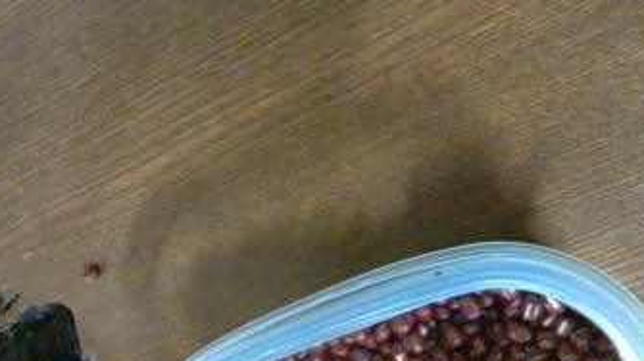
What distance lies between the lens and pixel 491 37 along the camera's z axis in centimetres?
22.2

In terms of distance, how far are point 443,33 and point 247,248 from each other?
4.70 inches

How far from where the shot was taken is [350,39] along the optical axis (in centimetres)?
24.1

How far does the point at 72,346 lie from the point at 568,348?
0.138 metres

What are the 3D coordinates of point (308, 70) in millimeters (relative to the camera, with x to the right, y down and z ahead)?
(-5, -45, 249)

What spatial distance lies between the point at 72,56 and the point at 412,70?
15.8 cm

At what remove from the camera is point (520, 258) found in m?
0.157

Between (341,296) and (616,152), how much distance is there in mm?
111

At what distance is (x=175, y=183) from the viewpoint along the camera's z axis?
0.909 feet

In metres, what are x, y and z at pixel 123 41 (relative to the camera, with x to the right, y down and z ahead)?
(-0.086, -0.062, 0.279)

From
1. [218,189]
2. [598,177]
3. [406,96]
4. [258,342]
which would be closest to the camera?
[258,342]

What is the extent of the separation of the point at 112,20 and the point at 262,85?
0.079 meters

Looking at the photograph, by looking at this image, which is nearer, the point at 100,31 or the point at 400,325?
the point at 400,325

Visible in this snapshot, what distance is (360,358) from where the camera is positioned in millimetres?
207

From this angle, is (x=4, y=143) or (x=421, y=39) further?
(x=4, y=143)

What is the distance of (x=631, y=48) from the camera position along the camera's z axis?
205 millimetres

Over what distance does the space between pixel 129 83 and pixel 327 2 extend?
3.84 inches

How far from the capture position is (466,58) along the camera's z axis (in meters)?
0.226

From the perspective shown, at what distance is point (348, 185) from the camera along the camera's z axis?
0.248 meters

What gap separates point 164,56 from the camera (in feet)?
0.894

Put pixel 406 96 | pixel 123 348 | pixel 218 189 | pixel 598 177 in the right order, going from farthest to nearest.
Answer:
pixel 123 348 → pixel 218 189 → pixel 406 96 → pixel 598 177

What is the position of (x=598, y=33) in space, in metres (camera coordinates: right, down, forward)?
(0.098, -0.052, 0.208)

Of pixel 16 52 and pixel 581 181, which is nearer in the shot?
pixel 581 181
